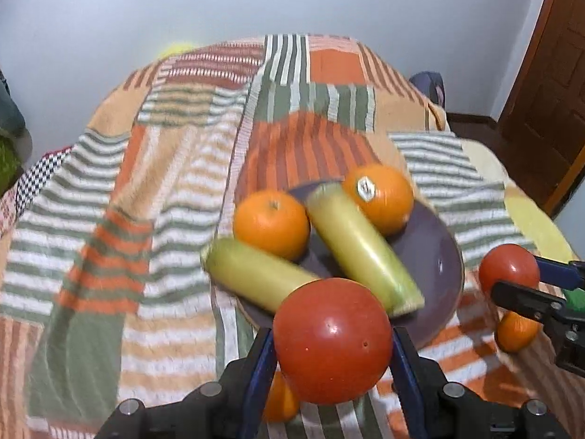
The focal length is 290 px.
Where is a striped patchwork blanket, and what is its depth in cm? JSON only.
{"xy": [102, 309], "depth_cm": 18.4}
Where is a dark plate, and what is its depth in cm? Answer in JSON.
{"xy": [426, 247], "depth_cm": 25.3}
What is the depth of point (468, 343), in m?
0.208
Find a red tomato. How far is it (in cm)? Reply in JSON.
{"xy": [332, 330], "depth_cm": 9.3}
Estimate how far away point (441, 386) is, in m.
0.077
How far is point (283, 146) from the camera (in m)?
0.331
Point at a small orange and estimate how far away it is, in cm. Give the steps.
Pixel: (272, 221)
Edge pixels: (236, 208), (309, 234)
Size in pixels = √((309 − 236)² + (234 − 208)²) = 77 px
Actual size ≈ 6.1 cm
Distance = focal length × actual size / size in pixels = 290 × 6.1 / 77 = 23.0 cm
